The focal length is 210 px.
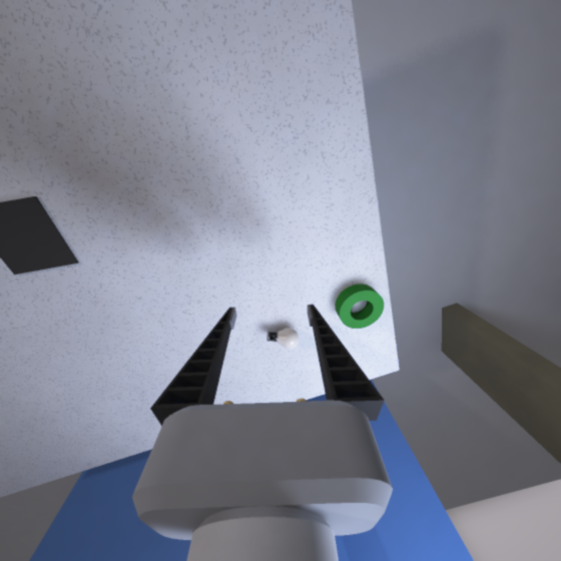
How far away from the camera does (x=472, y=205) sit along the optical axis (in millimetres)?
1003

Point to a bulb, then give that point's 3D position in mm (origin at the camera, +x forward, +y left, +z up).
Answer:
(284, 338), at (284, -5, -79)

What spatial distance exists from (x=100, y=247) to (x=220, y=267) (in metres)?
0.131

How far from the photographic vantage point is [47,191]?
0.204 meters

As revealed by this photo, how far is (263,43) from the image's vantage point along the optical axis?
6.80 inches

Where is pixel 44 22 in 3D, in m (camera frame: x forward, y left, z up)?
(0.157, 0.178, 0.194)

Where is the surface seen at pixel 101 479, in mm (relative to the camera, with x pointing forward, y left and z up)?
(746, 641, -713)

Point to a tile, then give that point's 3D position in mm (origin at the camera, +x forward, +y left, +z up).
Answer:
[31,237], at (218, 261, 45)

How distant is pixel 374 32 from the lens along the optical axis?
2.307 feet

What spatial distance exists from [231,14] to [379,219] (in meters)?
0.224

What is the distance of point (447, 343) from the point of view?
1.335 metres

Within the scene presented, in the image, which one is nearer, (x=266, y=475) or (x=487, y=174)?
(x=266, y=475)

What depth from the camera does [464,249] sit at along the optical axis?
1.105 metres

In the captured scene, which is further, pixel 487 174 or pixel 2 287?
pixel 487 174

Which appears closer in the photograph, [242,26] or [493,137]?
[242,26]

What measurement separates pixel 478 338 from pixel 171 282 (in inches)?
56.35

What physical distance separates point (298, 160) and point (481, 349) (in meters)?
1.412

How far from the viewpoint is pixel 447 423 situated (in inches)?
73.61

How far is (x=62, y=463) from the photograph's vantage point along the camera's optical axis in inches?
15.68
